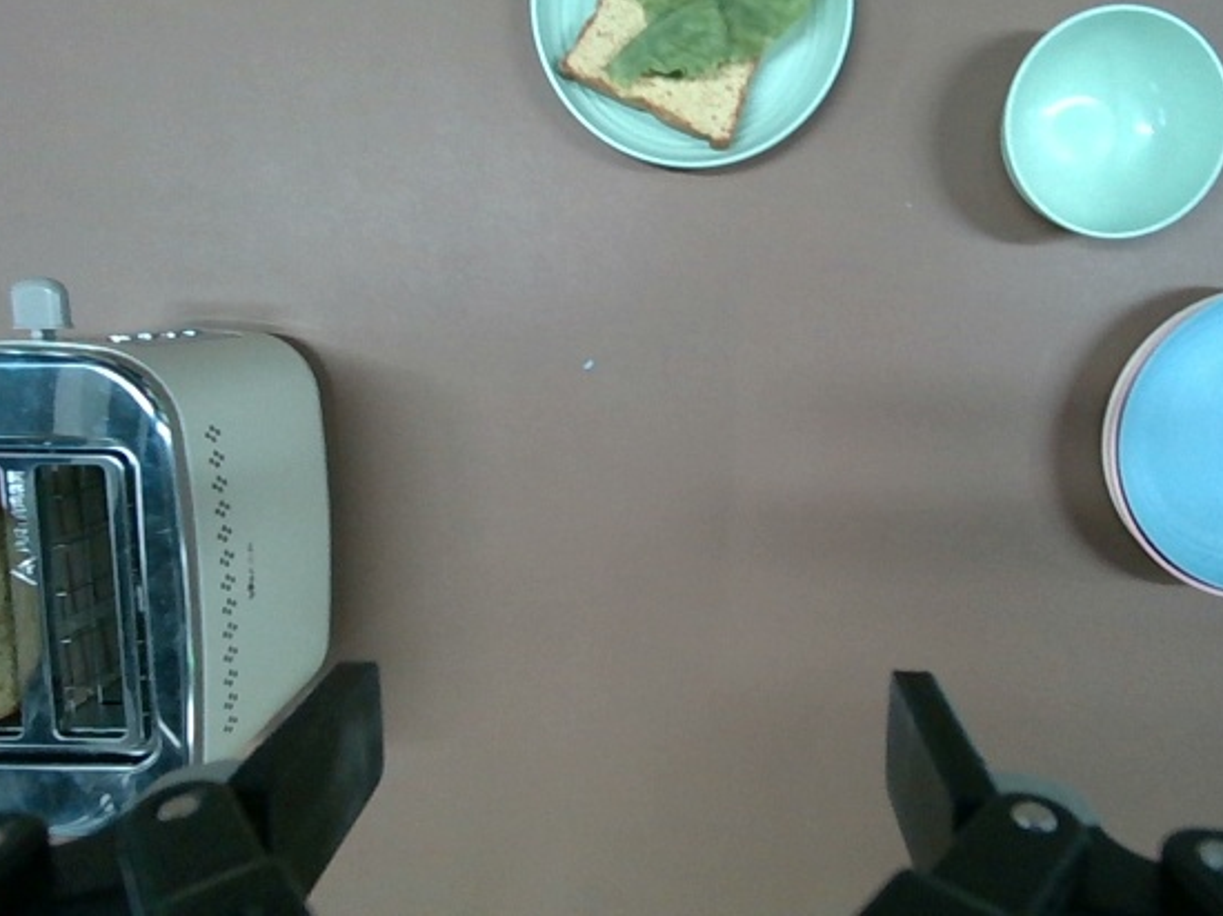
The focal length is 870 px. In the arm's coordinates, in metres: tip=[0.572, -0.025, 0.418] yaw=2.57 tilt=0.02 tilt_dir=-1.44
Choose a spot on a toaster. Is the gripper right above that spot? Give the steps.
Toaster: at (152, 461)
Going straight down, the gripper lands at: (682, 437)
Offset right in the picture ≈ -0.250 m
Offset up in the picture ≈ 0.017 m (measured parallel to the ground, though from here the point appears below the landing spot)
Picture right, in the arm's axes = (cos(yaw), sin(yaw)) = (cos(2.57), sin(2.57)) = (-0.841, 0.541)
Picture up, in the arm's axes = (-sin(yaw), cos(yaw)) = (-0.541, -0.841)
Move = offset right × picture right + offset up × picture up = -0.250 × (-0.841, 0.541) + 0.017 × (-0.541, -0.841) = (0.201, -0.150) m
Goal = tip + move = (0.572, -0.025) + (0.201, -0.150) = (0.773, -0.175) m
Distance to move = √(0.201² + (-0.150)²) = 0.251 m
Lined up (within 0.02 m)? 0.251 ≥ 0.02, so no
